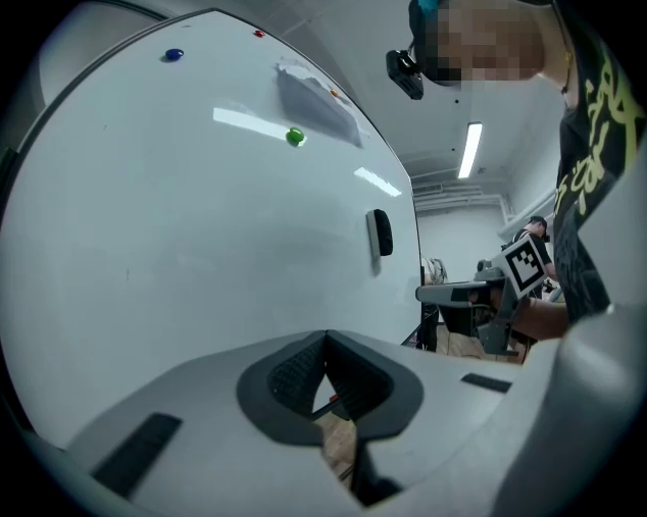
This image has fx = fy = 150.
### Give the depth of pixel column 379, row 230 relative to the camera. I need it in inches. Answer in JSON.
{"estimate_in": 14}

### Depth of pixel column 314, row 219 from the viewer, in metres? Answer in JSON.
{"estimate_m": 0.24}

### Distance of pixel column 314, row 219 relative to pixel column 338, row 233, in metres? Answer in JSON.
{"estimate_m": 0.06}

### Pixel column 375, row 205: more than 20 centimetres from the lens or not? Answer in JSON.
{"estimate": true}

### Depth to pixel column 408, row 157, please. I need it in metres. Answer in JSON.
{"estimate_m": 2.85}

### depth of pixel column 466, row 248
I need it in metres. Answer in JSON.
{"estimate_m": 2.87}

